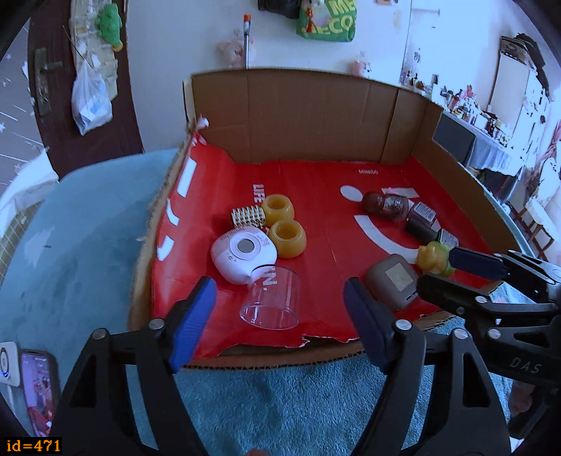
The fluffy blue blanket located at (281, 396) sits 11.5 centimeters from the camera.
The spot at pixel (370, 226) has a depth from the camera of 22.9 centimeters.
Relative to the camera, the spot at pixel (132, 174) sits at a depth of 28.7 centimeters.
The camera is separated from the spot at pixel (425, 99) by 24.0 centimeters.
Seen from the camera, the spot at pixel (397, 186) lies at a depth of 29.6 centimeters.
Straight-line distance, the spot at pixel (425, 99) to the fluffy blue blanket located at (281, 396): 41.1 centimeters.
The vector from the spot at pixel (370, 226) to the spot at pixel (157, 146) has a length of 145.8 centimeters.
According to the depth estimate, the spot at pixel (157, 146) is 123.0 centimeters from the camera.
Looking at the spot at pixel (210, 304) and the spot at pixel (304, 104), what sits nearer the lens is the spot at pixel (210, 304).
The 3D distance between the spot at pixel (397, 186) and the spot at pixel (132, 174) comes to 42.1 centimeters.
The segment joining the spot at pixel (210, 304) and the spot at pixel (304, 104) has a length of 25.7 centimeters.
